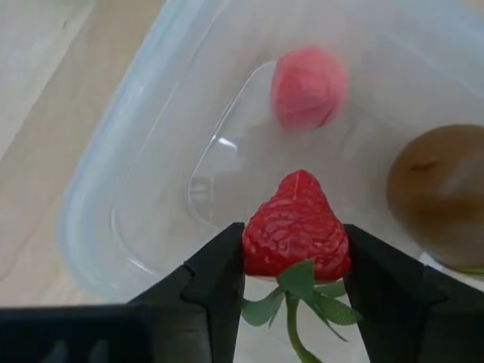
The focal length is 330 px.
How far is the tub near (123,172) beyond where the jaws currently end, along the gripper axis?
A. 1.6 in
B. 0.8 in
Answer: A
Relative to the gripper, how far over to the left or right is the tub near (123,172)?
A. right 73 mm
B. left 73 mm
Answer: B
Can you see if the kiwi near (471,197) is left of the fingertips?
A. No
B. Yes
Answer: A
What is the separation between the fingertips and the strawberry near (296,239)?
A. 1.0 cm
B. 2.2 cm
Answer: B
